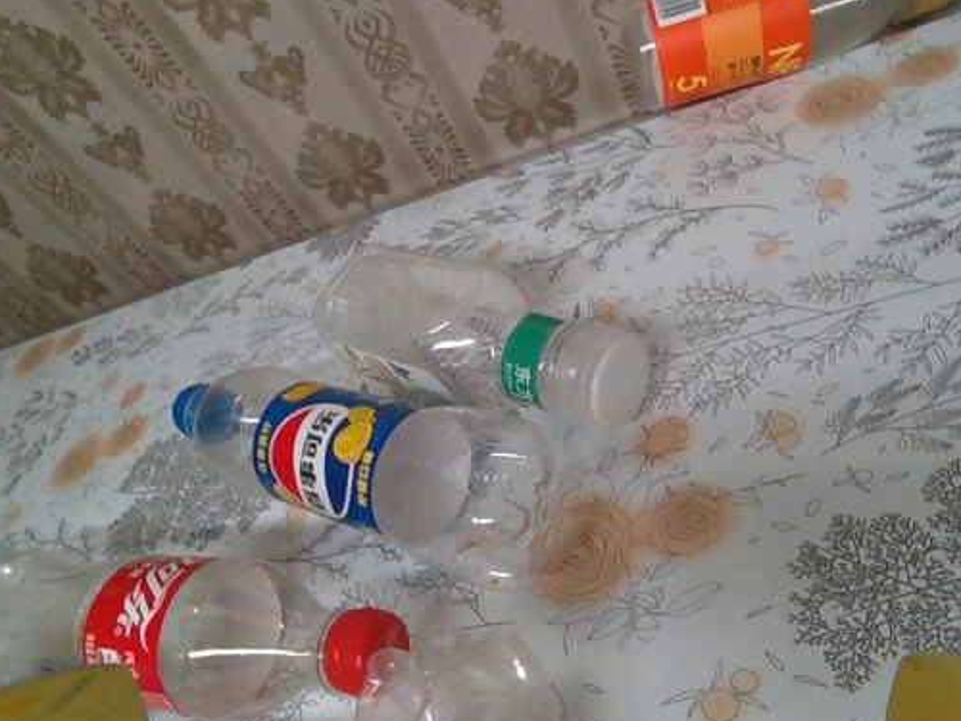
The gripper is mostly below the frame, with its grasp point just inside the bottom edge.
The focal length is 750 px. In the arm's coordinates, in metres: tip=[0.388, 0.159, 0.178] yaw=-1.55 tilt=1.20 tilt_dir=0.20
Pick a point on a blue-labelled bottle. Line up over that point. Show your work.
Blue-labelled bottle: pixel (466, 487)
Going straight down, the gripper lands: below the picture
Offset right in the picture ≈ -0.065 m
Offset up in the picture ≈ 0.116 m
Picture right, in the arm's axes = (cos(yaw), sin(yaw)) = (cos(-1.55), sin(-1.55)) = (0.021, -1.000)
Picture up, in the arm's axes = (-sin(yaw), cos(yaw)) = (1.000, 0.021)
Move = offset right × picture right + offset up × picture up = -0.065 × (0.021, -1.000) + 0.116 × (1.000, 0.021) = (0.115, 0.067) m
Goal = tip + move = (0.388, 0.159) + (0.115, 0.067) = (0.503, 0.226) m
Length of the move = √(0.115² + 0.067²) = 0.133 m
Already lined up (within 0.02 m)? 0.133 ≥ 0.02, so no
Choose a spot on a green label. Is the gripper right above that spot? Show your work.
Green label: pixel (525, 347)
Going straight down, the gripper lands: below the picture
Offset right in the picture ≈ -0.042 m
Offset up in the picture ≈ 0.181 m
Picture right, in the arm's axes = (cos(yaw), sin(yaw)) = (cos(-1.55), sin(-1.55)) = (0.021, -1.000)
Picture up, in the arm's axes = (-sin(yaw), cos(yaw)) = (1.000, 0.021)
Move = offset right × picture right + offset up × picture up = -0.042 × (0.021, -1.000) + 0.181 × (1.000, 0.021) = (0.180, 0.046) m
Goal = tip + move = (0.388, 0.159) + (0.180, 0.046) = (0.568, 0.205) m
Length of the move = √(0.180² + 0.046²) = 0.186 m
Lined up (within 0.02 m)? 0.186 ≥ 0.02, so no
